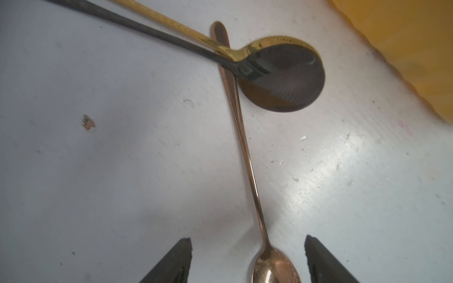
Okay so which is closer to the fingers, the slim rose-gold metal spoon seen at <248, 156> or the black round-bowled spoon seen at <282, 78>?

The slim rose-gold metal spoon

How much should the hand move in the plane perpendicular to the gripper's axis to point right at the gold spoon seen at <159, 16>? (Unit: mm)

Left by 54 mm, up by 115 mm

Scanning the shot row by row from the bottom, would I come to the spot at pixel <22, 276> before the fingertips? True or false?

True

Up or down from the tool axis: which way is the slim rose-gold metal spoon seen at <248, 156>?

Up

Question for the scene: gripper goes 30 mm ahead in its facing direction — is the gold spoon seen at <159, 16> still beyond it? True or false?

True

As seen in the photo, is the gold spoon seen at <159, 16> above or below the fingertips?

Above

